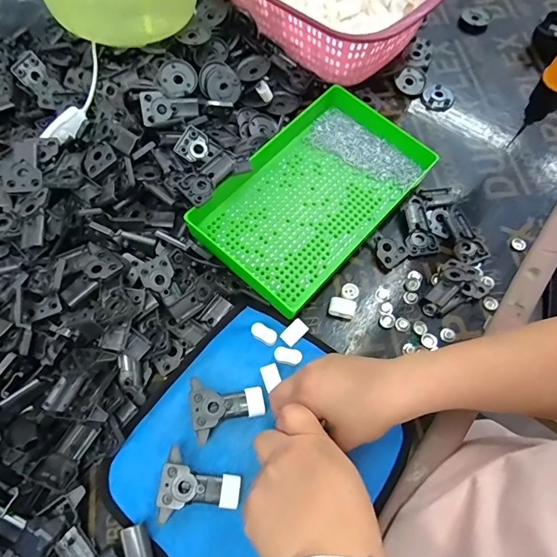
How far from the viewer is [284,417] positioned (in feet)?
0.945

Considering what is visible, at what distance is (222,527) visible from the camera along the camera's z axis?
12.31 inches

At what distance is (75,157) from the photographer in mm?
402

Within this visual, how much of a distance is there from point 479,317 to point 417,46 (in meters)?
0.383

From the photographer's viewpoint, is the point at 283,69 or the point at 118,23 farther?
the point at 283,69

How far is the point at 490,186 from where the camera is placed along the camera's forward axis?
1.555ft

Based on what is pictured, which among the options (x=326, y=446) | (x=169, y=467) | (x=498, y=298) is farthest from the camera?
(x=498, y=298)

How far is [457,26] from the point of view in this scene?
592 millimetres

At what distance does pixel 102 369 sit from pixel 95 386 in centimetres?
1.6

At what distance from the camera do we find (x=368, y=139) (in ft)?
1.541

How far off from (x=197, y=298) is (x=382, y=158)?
0.263 m

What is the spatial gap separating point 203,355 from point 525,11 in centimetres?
67.2

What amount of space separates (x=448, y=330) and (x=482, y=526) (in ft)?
0.634

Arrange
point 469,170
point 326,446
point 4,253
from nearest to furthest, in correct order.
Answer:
point 326,446, point 4,253, point 469,170

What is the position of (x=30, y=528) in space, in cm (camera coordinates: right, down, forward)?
(-19.2, 19.3, 28.8)

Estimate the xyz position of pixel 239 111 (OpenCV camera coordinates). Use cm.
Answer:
(-4.8, -20.2, 49.3)

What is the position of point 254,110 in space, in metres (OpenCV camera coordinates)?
(-0.030, -0.204, 0.495)

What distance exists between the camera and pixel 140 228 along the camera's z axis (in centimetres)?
40.1

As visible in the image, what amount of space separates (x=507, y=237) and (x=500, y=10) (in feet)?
1.244

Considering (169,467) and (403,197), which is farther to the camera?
(403,197)

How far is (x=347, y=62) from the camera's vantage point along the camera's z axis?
488mm

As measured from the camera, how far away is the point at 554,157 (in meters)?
0.493

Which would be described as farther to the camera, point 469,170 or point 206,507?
point 469,170
